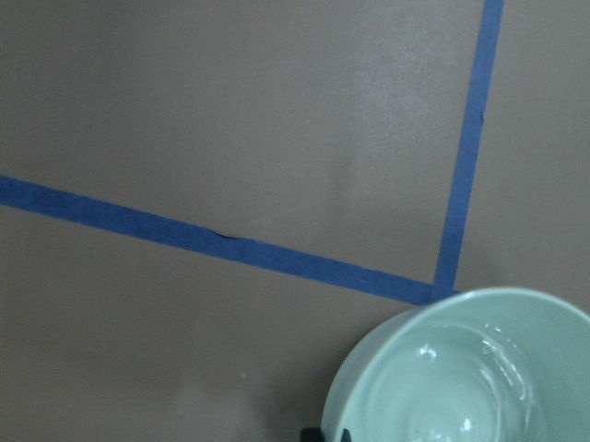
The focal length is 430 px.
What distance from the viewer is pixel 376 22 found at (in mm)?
190

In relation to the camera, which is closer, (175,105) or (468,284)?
(175,105)

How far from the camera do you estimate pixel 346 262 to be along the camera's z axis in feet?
0.59

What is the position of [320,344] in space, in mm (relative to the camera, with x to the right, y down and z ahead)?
(10, 50, 176)

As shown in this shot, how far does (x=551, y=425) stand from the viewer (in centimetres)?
18.6

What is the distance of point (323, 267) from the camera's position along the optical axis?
0.18 metres

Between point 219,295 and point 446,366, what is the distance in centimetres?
10.2

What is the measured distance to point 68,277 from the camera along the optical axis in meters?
0.16

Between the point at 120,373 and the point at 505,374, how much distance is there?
0.533 feet

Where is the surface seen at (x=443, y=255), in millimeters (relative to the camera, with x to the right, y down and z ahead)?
(66, 15, 190)

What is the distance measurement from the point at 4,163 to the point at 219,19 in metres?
0.10

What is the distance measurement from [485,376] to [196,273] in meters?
0.13

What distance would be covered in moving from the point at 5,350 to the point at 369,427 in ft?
0.46

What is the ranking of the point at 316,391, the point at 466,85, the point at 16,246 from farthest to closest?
the point at 466,85 → the point at 316,391 → the point at 16,246

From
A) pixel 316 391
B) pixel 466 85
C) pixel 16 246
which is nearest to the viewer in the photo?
pixel 16 246

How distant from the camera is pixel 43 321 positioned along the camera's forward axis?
15.7 centimetres

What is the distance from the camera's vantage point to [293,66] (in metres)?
0.18

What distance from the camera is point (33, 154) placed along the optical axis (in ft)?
0.52

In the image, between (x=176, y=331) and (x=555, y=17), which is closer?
(x=176, y=331)

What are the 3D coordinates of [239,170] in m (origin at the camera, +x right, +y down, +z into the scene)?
(-0.022, -0.021, 0.173)

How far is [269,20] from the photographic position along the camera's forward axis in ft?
0.59

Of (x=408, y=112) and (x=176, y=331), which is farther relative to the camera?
(x=408, y=112)

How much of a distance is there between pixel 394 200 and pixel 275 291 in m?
0.07
